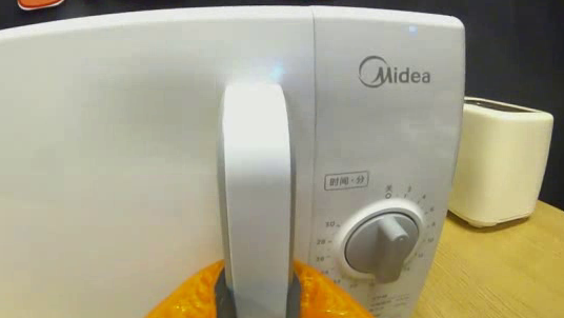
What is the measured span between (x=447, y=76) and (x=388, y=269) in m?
0.11

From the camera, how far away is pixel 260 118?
11.2 cm

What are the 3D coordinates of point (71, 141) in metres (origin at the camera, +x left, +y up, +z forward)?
(0.090, 0.006, 0.124)

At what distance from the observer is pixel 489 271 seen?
0.29 metres

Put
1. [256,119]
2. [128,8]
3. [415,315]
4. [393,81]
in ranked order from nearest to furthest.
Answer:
1. [256,119]
2. [393,81]
3. [415,315]
4. [128,8]

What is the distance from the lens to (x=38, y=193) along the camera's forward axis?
0.13m

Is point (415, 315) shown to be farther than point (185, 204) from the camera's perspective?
Yes

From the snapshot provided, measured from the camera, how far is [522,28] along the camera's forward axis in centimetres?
53.2

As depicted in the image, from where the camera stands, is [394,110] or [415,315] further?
[415,315]

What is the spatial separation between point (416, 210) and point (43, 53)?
7.43 inches

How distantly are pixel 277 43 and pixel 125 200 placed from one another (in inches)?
3.94

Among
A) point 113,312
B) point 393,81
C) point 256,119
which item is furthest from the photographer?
point 113,312

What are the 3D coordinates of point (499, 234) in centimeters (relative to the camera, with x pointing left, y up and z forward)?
(-28.1, -11.8, 36.2)

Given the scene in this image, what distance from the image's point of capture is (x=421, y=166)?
151 mm

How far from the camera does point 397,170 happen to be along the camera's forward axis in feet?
0.49

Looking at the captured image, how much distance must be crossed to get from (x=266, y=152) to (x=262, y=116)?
0.049ft

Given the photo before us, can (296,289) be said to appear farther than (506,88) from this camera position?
No

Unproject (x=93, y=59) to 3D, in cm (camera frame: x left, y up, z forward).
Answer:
(7.5, 4.4, 11.4)

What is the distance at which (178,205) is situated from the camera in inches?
5.56

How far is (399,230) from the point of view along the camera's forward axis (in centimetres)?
14.7

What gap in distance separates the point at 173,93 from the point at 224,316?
0.321 feet

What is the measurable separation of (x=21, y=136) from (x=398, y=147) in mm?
172

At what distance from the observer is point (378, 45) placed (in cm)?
12.8
